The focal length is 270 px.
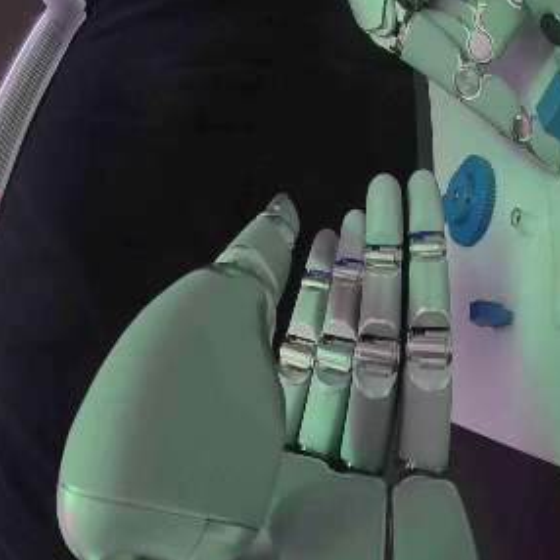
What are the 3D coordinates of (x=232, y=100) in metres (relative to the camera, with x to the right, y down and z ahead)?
(-0.168, -0.543, 0.914)

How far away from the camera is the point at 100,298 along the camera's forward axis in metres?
0.845

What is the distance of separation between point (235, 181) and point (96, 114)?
0.731 m

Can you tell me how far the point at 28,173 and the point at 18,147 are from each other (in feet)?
0.600

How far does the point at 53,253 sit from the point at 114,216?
0.332 metres

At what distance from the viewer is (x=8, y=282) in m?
0.833

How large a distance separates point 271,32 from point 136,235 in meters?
0.850

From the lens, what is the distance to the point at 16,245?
856 millimetres

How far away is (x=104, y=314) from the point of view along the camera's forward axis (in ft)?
2.749

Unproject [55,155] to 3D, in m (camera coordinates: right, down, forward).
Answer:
(-1.019, -0.486, 0.908)

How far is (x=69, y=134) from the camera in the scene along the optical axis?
3.011 ft

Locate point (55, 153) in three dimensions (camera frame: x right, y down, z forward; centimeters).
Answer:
(-102.2, -49.5, 90.9)

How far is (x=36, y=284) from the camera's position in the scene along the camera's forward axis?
838 millimetres

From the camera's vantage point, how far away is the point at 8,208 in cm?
87.6

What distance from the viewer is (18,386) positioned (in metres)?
0.774

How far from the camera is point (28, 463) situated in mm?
727

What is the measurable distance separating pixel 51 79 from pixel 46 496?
67.06 inches

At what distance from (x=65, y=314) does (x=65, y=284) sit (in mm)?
97
